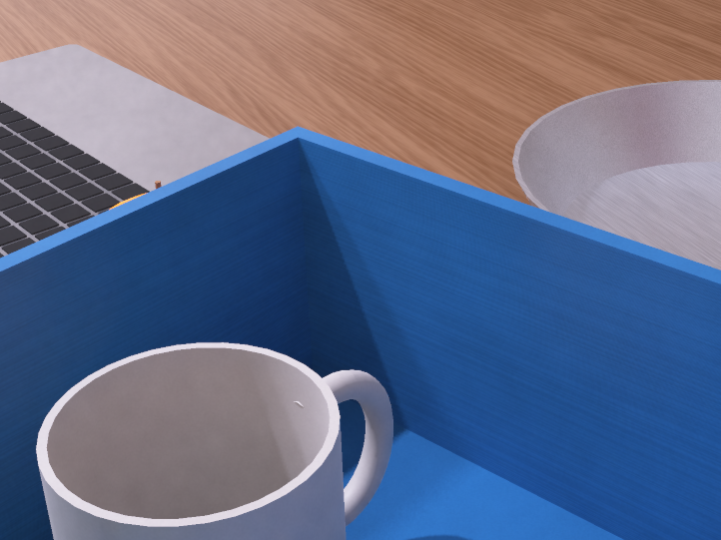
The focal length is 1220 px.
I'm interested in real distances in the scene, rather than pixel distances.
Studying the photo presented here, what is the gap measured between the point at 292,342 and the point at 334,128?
0.300 meters

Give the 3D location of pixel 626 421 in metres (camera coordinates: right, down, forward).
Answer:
(0.092, 0.052, 0.419)

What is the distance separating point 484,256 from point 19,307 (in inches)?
6.35

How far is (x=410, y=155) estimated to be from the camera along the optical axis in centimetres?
74.9

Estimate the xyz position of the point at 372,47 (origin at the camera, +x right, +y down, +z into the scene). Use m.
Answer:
(0.009, -0.169, 0.923)

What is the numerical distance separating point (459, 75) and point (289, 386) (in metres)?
0.514

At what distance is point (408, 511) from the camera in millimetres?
460

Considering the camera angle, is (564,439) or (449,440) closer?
(564,439)

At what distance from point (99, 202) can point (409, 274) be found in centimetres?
27.0

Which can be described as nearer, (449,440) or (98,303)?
(98,303)

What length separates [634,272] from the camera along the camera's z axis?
39.2 centimetres

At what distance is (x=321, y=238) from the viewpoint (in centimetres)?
49.3

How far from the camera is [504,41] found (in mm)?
925

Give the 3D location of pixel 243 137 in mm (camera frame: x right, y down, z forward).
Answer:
(-72, -82, 752)

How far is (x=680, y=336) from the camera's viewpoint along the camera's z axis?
0.389 meters

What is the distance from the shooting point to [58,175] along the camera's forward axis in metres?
0.710

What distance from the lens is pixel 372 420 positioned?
41.9cm

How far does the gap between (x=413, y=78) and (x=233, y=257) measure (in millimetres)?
422

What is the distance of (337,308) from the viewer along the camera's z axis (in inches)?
19.86

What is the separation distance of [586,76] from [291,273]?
1.392 feet
